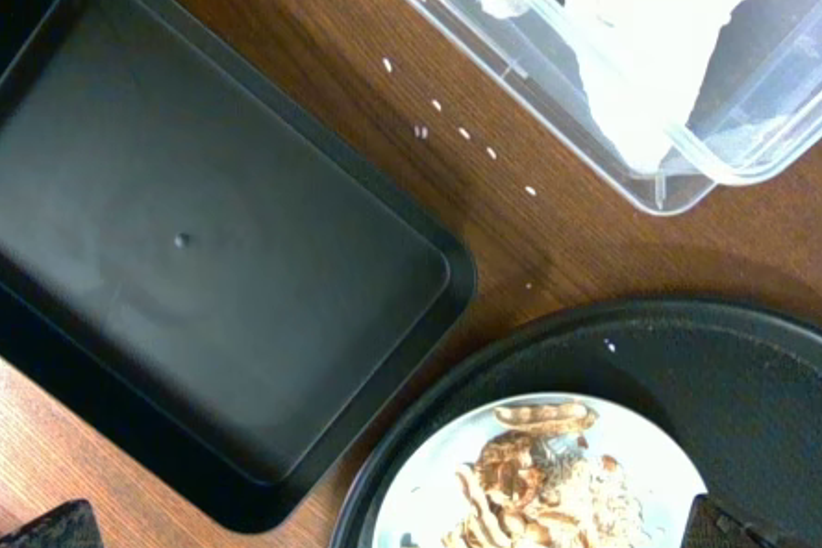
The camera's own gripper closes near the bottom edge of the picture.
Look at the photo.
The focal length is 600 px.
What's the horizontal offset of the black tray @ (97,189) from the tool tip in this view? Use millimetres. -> Left by 162 mm.
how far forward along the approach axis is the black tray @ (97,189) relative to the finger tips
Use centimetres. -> ~24.9 cm.
